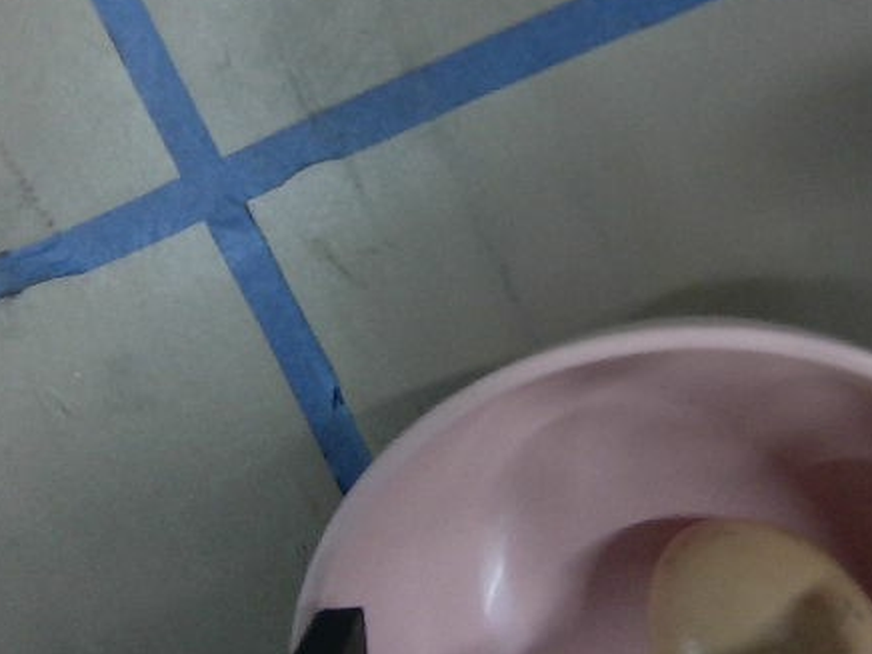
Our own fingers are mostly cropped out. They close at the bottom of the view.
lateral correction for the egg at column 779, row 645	right
